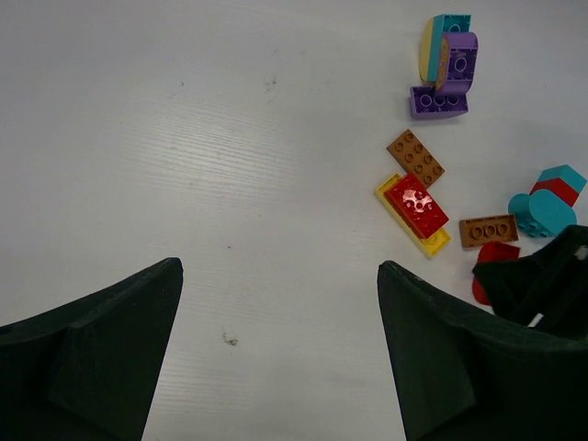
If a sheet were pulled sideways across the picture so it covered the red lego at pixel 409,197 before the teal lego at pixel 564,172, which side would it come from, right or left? left
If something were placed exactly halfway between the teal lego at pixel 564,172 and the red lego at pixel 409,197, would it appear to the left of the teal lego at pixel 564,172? yes
